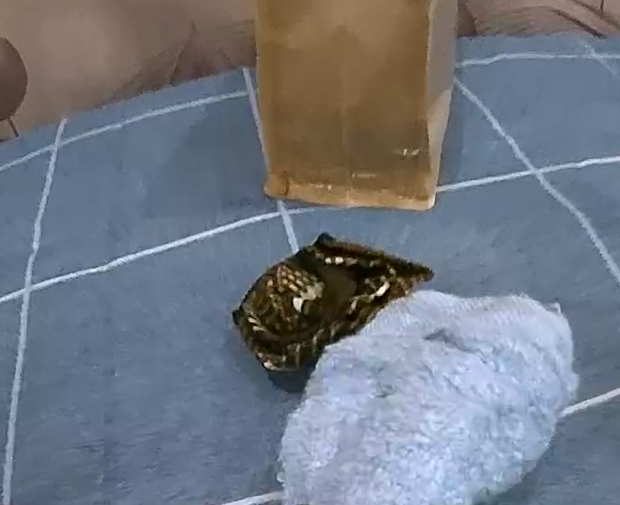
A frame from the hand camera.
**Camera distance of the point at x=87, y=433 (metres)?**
The camera is 0.181 metres from the point at x=87, y=433.

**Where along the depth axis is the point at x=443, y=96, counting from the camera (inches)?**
Estimated at 9.3 inches.

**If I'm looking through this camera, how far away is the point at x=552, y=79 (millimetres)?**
I'd estimate 331 millimetres.

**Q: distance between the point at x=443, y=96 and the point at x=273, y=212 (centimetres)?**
I get 9.1 centimetres.

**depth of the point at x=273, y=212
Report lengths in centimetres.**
About 25.4 centimetres from the camera.

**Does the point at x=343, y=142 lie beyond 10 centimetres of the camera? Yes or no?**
yes

